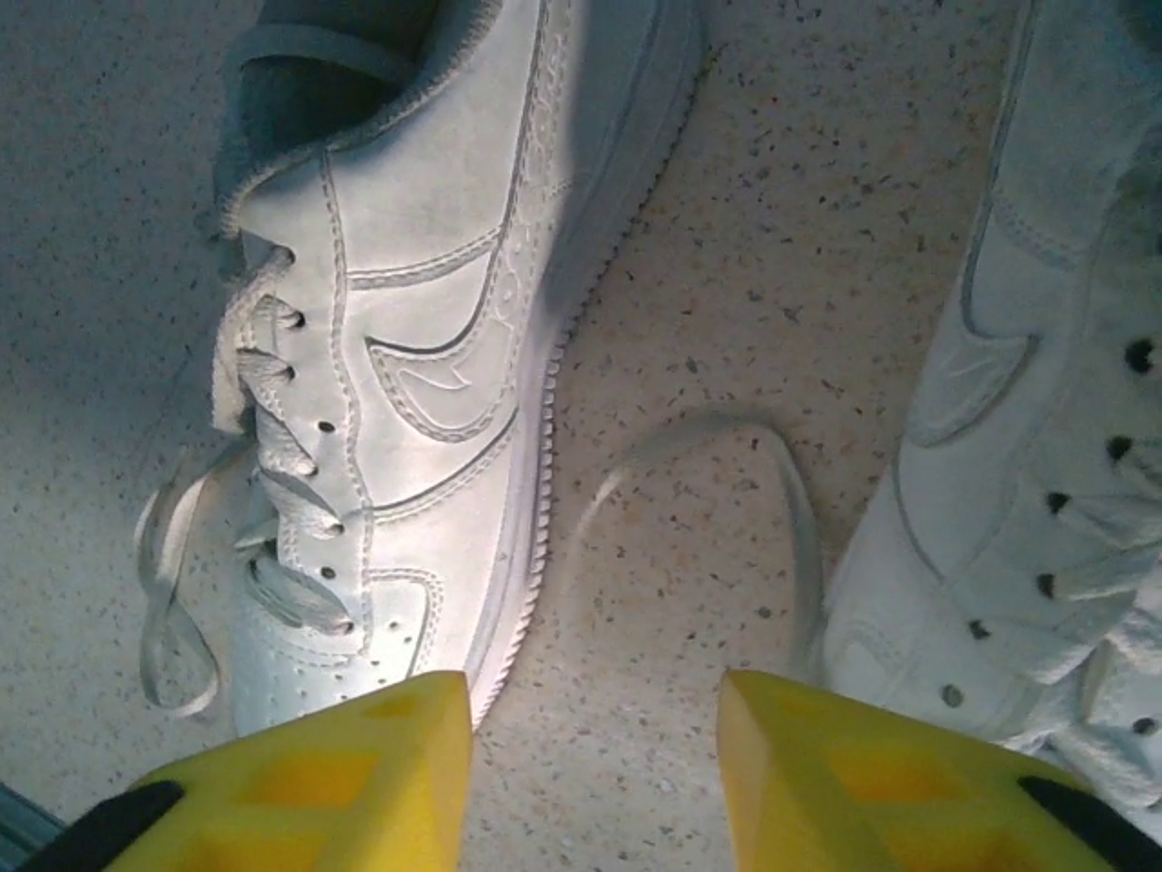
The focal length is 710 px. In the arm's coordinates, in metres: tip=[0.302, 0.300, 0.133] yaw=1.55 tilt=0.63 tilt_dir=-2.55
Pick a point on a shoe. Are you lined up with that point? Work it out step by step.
Shoe: pixel (994, 598)
Where the gripper would land, going straight down: (757, 580)
Error right in the picture ≈ 0.052 m
Error up in the picture ≈ 0.009 m (measured parallel to the ground, though from here the point appears below the landing spot)
Picture right, in the arm's axes = (cos(yaw), sin(yaw)) = (cos(1.55), sin(1.55)) = (0.021, 1.000)
Picture up, in the arm's axes = (-sin(yaw), cos(yaw)) = (-1.000, 0.021)
Move = error right * picture right + error up * picture up = 0.052 * (0.021, 1.000) + 0.009 * (-1.000, 0.021) = (-0.008, 0.052) m
Goal = tip + move = (0.302, 0.300) + (-0.008, 0.052) = (0.294, 0.352) m
Distance to move = sqrt((-0.008)^2 + 0.052^2) = 0.053 m
Lined up (within 0.02 m)? 0.053 >= 0.02, so no
